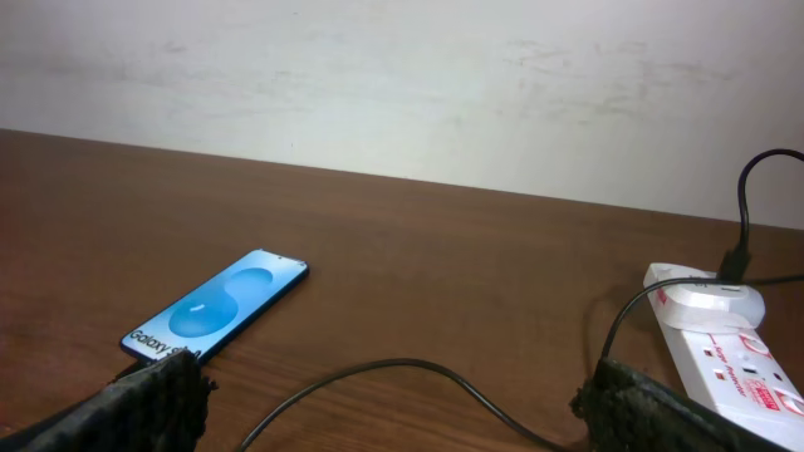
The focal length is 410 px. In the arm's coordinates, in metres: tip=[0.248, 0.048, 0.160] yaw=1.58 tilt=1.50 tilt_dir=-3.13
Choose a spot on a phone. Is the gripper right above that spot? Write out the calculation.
Phone: pixel (205, 319)
Spot straight below the gripper: below the picture
Error right in the picture ≈ -0.160 m
Error up in the picture ≈ 0.194 m
Picture right, in the arm's axes = (cos(yaw), sin(yaw)) = (cos(1.58), sin(1.58)) = (-0.009, 1.000)
Picture up, in the arm's axes = (-sin(yaw), cos(yaw)) = (-1.000, -0.009)
Move = error right × picture right + error up × picture up = -0.160 × (-0.009, 1.000) + 0.194 × (-1.000, -0.009) = (-0.193, -0.162) m
New position = tip + move = (0.248, 0.048) + (-0.193, -0.162) = (0.055, -0.114) m
Length of the move = √((-0.193)² + (-0.162)²) = 0.252 m
Lined up (within 0.02 m)? 0.252 ≥ 0.02, so no
